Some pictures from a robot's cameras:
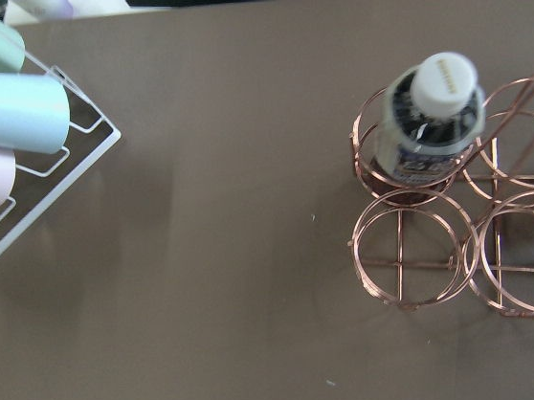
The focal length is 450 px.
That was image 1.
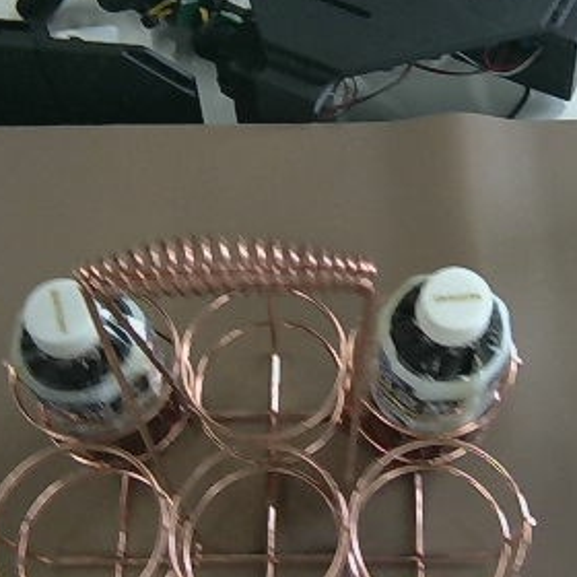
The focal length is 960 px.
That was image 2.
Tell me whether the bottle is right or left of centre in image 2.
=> right
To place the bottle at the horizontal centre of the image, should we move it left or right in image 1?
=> left
